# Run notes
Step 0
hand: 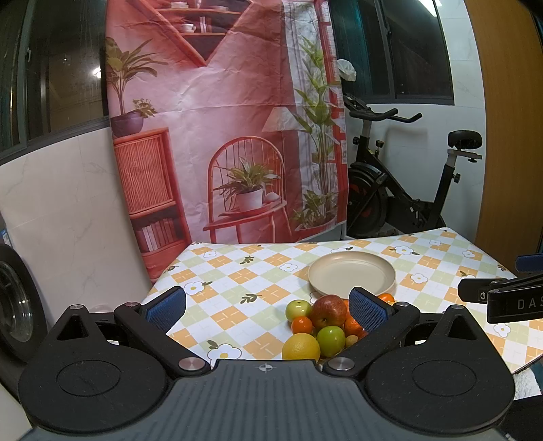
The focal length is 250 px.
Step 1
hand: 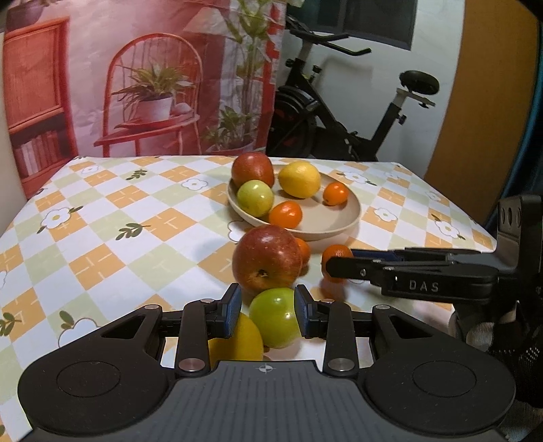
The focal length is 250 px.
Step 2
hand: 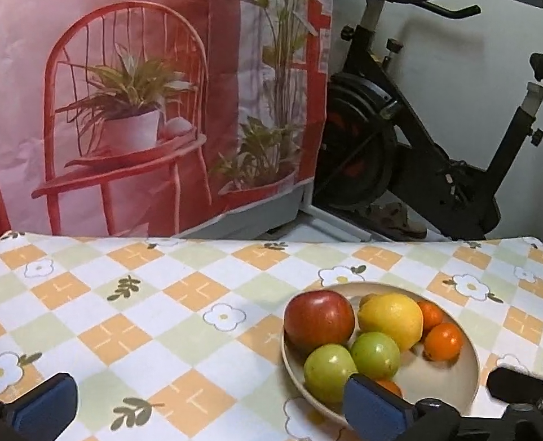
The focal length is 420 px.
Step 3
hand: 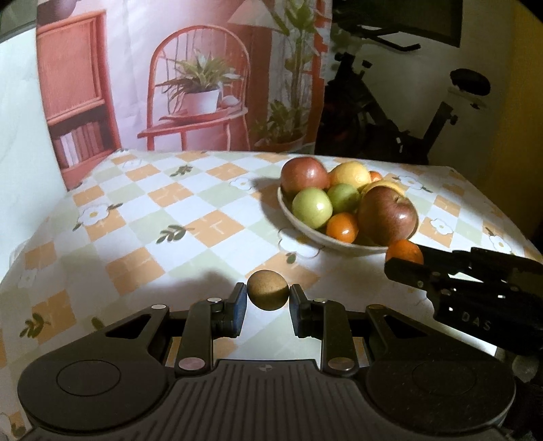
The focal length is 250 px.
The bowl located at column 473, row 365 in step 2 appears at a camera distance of 14.1 inches.
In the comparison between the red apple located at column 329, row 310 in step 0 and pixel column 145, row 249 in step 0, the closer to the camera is the red apple located at column 329, row 310 in step 0.
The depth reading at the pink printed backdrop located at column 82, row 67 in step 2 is 28.7 inches.
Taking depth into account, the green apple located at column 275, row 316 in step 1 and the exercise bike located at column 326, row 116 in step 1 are 51.9 inches apart.
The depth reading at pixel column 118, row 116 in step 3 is 24.6 inches.
